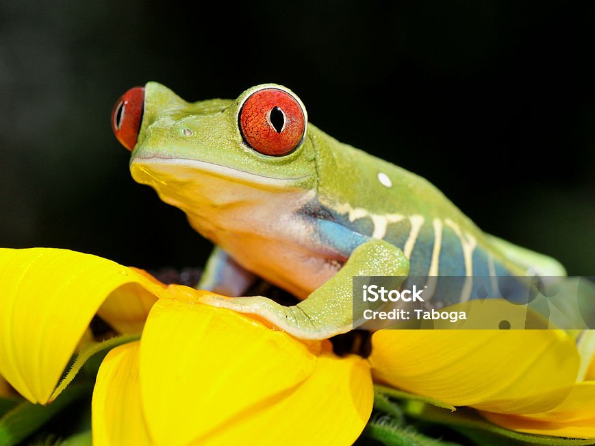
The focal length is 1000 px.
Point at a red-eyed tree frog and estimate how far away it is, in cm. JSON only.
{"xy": [301, 205], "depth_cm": 11.6}
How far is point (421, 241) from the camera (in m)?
0.127
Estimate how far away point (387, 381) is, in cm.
9.1
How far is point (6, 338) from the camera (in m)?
0.080
